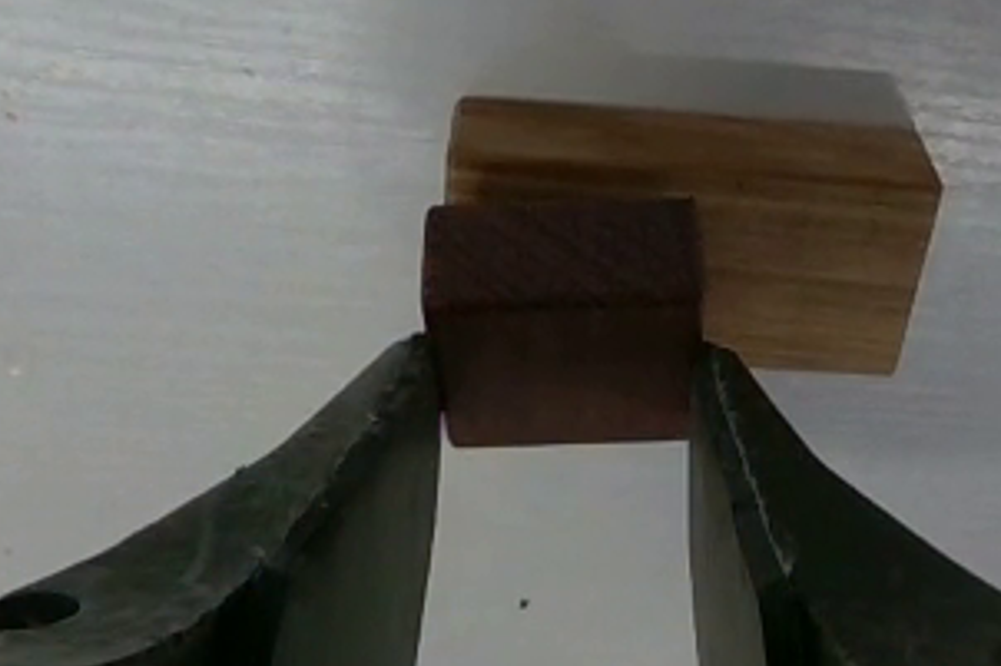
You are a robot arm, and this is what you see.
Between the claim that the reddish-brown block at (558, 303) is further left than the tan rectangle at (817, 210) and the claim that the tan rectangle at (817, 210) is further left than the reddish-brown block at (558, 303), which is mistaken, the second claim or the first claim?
the second claim
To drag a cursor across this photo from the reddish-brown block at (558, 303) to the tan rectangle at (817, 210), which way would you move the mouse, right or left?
right
